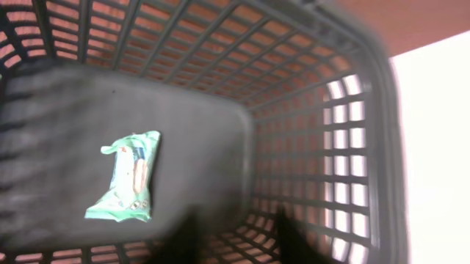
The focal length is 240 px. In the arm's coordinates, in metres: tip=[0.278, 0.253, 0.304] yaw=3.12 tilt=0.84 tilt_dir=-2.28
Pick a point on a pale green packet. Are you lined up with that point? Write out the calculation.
Pale green packet: at (123, 204)
Going straight down, the gripper lands at: (118, 183)
Gap right in the picture ≈ 0.008 m
Gap up in the picture ≈ -0.027 m
Picture right, in the arm's axes = (cos(yaw), sin(yaw)) = (cos(3.12), sin(3.12)) = (-1.000, 0.022)
Picture up, in the arm's axes = (-sin(yaw), cos(yaw)) = (-0.022, -1.000)
Move = gap right * picture right + gap up * picture up = 0.008 * (-1.000, 0.022) + (-0.027) * (-0.022, -1.000) = (-0.007, 0.027) m
New position = tip + move = (0.278, 0.253) + (-0.007, 0.027) = (0.271, 0.280) m
Length of the move = sqrt((-0.007)^2 + 0.027^2) = 0.028 m
Lined up (within 0.02 m)? 0.028 >= 0.02, so no
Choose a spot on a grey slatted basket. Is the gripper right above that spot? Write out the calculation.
Grey slatted basket: at (280, 56)
Going straight down, the gripper lands at: (118, 183)
Gap right in the picture ≈ 0.145 m
Gap up in the picture ≈ 0.157 m
Picture right, in the arm's axes = (cos(yaw), sin(yaw)) = (cos(3.12), sin(3.12)) = (-1.000, 0.022)
Picture up, in the arm's axes = (-sin(yaw), cos(yaw)) = (-0.022, -1.000)
Move = gap right * picture right + gap up * picture up = 0.145 * (-1.000, 0.022) + 0.157 * (-0.022, -1.000) = (-0.148, -0.154) m
New position = tip + move = (0.278, 0.253) + (-0.148, -0.154) = (0.130, 0.099) m
Length of the move = sqrt((-0.148)^2 + (-0.154)^2) = 0.214 m
Lined up (within 0.02 m)? 0.214 >= 0.02, so no
